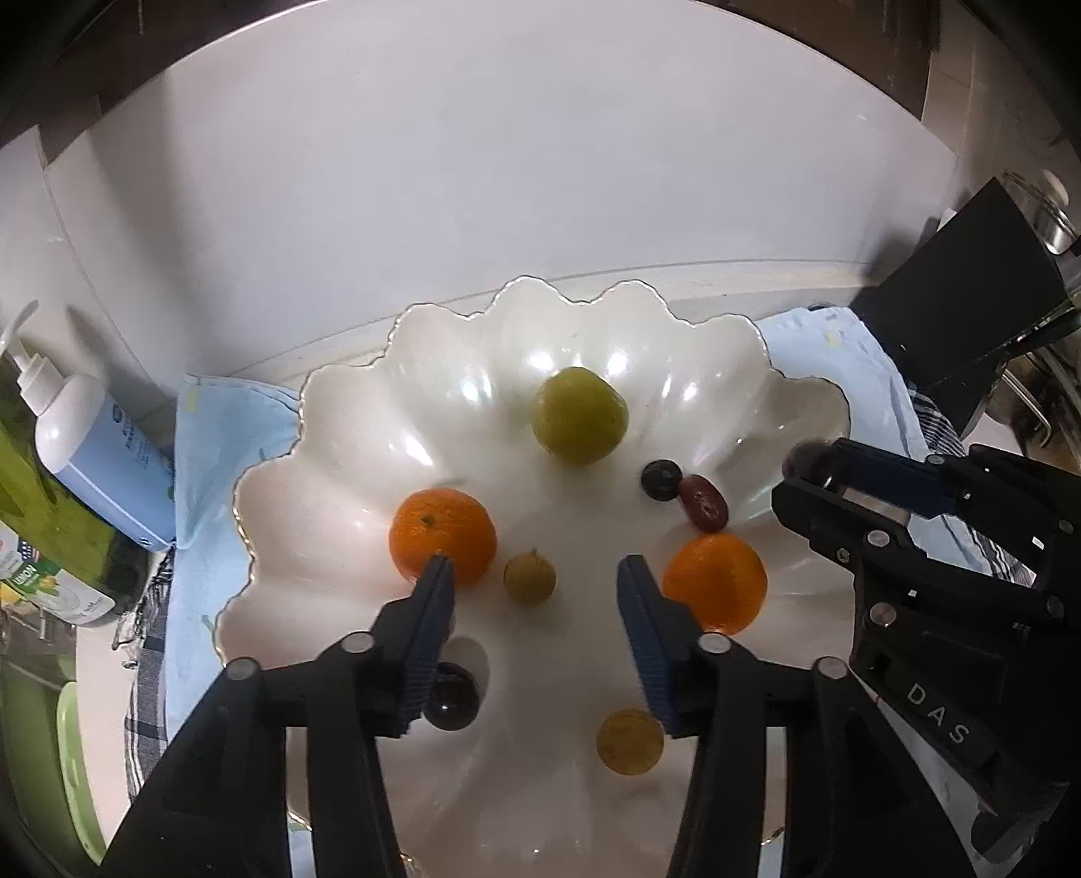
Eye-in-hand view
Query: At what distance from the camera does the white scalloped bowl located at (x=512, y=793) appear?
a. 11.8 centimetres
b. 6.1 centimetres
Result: a. 11.8 centimetres
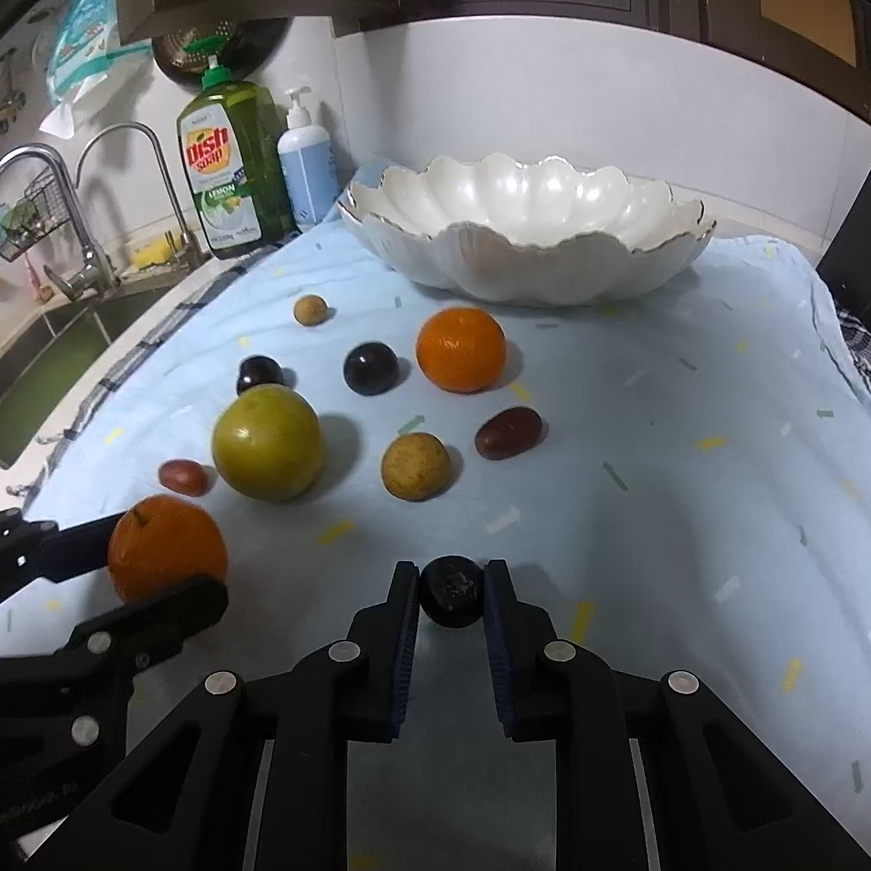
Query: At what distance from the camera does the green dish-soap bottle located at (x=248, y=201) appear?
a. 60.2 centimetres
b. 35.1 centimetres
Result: b. 35.1 centimetres
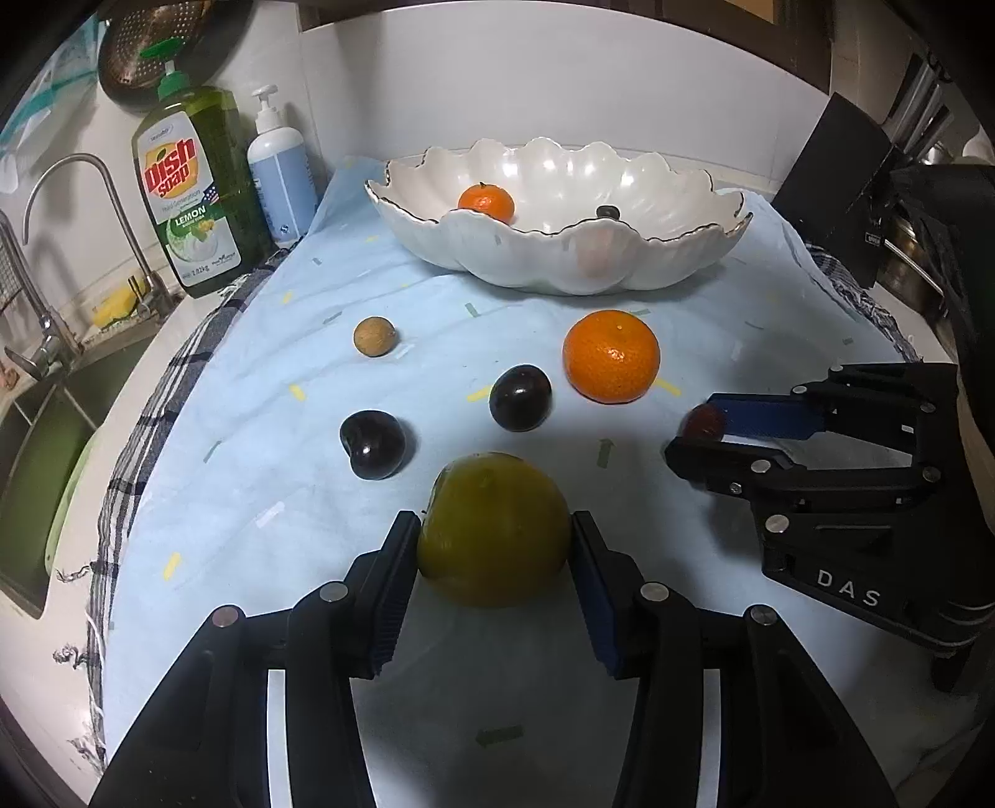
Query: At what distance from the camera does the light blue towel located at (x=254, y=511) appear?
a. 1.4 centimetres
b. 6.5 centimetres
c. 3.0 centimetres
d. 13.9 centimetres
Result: d. 13.9 centimetres
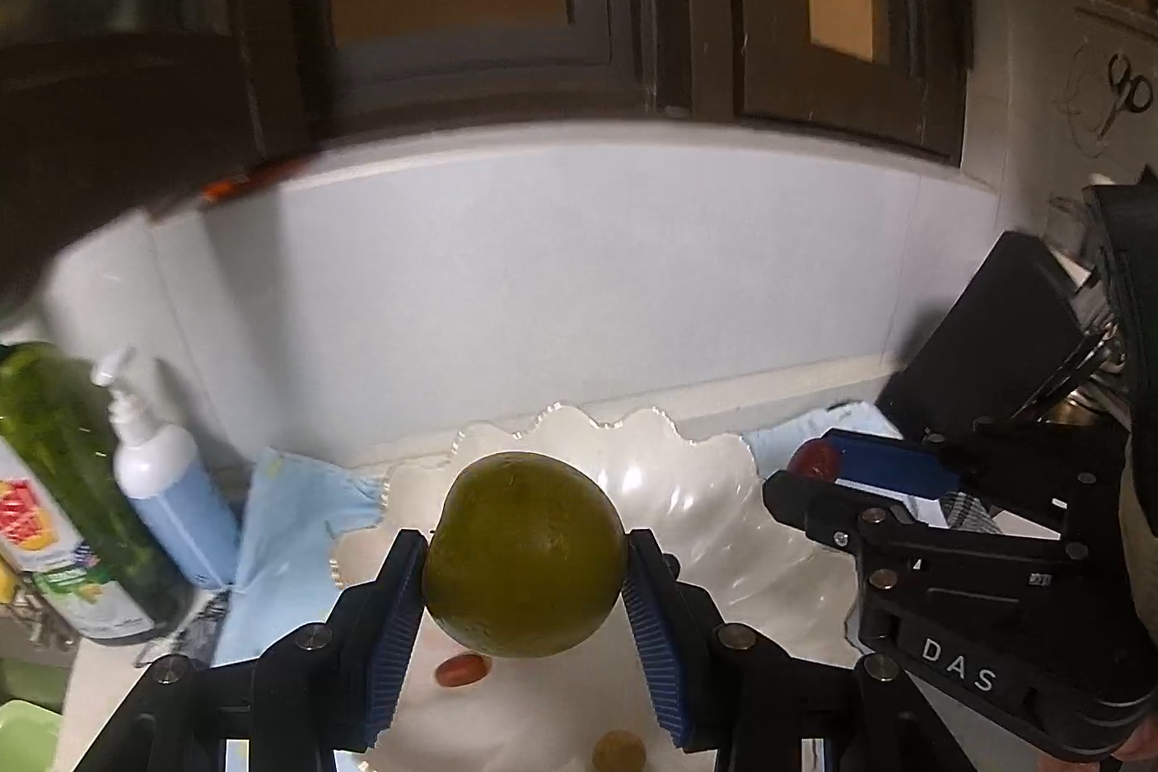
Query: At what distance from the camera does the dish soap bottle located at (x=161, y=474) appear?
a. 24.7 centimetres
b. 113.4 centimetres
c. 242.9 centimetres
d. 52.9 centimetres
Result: a. 24.7 centimetres
